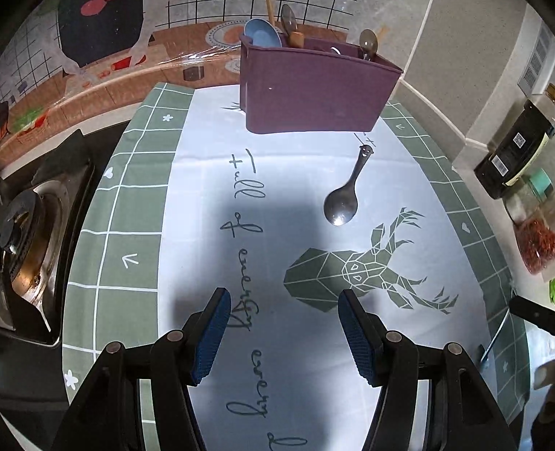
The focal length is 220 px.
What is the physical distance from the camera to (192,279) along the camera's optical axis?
0.478 feet

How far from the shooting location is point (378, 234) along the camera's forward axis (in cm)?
18.5

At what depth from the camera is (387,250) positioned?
0.18 metres

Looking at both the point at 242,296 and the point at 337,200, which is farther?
the point at 337,200

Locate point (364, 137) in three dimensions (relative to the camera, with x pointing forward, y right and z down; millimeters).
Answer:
(267, 115, -119)

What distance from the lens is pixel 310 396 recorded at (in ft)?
0.36

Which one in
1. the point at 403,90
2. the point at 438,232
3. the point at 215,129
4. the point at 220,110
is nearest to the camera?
the point at 438,232

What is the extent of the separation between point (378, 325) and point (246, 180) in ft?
0.53

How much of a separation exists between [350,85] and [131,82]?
32.6 cm

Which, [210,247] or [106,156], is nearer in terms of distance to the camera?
[210,247]

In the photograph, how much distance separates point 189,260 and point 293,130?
18.7 centimetres

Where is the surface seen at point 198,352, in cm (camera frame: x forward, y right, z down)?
(6.8, -2.9, 4.6)

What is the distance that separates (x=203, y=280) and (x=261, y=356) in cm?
6.4

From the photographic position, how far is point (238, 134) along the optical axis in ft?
0.78

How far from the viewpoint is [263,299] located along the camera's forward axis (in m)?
0.14

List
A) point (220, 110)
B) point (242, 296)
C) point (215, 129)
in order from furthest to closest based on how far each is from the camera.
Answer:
point (220, 110), point (215, 129), point (242, 296)

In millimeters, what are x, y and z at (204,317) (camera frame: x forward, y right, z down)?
(86, -32, 39)

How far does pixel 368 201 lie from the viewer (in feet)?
0.67

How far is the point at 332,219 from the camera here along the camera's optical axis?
0.19 meters

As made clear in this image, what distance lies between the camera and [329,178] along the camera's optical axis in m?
0.21

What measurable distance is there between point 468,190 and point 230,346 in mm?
356

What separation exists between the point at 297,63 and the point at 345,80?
6.1cm

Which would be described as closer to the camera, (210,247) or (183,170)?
(210,247)
